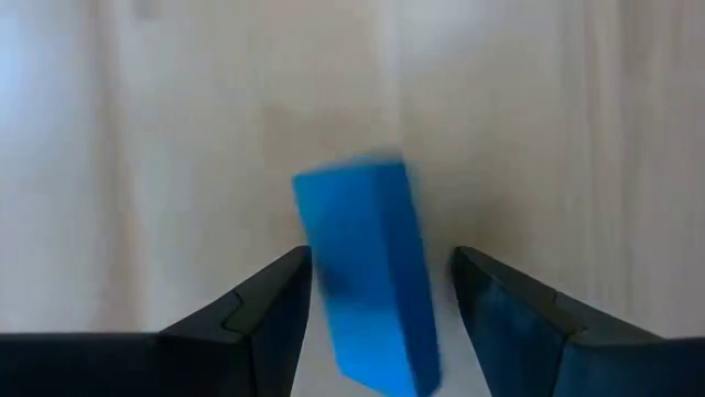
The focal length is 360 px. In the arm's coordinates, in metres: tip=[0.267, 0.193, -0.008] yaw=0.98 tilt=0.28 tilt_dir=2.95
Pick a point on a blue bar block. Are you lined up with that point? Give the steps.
Blue bar block: at (369, 277)
Where the gripper would land: (387, 263)
Gap right in the image ≈ -0.004 m
Gap up in the image ≈ 0.001 m
Image right, in the arm's axes = (cos(yaw), sin(yaw)) = (cos(0.98), sin(0.98)) = (0.557, 0.830)
Image up, in the arm's axes = (-sin(yaw), cos(yaw)) = (-0.830, 0.557)
Move = gap right · image right + gap up · image up = -0.004 · (0.557, 0.830) + 0.001 · (-0.830, 0.557) = (-0.003, -0.003) m
Goal = tip + move = (0.267, 0.193) + (-0.003, -0.003) = (0.264, 0.190) m
Length of the move = √((-0.003)² + (-0.003)²) = 0.004 m
Lined up (within 0.02 m)? 0.004 < 0.02, so yes
